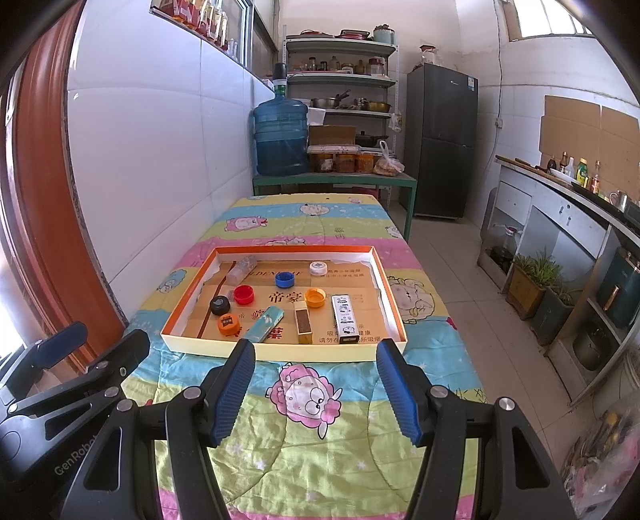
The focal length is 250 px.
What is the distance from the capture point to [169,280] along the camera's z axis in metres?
0.408

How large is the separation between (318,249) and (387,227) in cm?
25.5

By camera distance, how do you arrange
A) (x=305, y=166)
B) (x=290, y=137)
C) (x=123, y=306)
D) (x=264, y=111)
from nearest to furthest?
(x=123, y=306) < (x=264, y=111) < (x=290, y=137) < (x=305, y=166)

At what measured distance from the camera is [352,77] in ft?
5.165

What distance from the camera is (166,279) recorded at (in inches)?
16.08

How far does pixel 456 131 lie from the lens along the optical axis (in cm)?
160.7

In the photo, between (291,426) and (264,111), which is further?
(264,111)

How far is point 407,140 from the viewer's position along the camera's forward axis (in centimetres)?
191.4

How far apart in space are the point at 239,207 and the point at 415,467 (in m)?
0.796

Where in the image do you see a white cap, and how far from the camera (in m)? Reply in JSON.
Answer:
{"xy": [319, 267], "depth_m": 0.415}

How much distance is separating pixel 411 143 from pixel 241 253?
2.089 m

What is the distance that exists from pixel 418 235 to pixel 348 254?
1.555 metres

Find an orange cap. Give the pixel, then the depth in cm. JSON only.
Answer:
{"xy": [315, 297], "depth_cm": 35.9}

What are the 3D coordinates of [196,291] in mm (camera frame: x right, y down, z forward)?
(-194, 19, 361)

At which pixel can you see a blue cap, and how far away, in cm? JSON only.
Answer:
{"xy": [284, 279], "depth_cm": 39.1}

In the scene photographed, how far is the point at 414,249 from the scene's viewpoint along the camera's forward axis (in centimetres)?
160.5

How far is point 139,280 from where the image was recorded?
13.72 inches

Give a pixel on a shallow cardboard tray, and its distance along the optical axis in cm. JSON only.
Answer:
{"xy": [280, 353], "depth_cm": 26.4}

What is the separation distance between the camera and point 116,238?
284 mm

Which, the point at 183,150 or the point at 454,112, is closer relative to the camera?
the point at 183,150

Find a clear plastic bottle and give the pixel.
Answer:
[241,267]

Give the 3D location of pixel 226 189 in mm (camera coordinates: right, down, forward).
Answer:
(-311, -306, 760)

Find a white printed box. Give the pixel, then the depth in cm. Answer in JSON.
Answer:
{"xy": [345, 317], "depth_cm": 31.7}
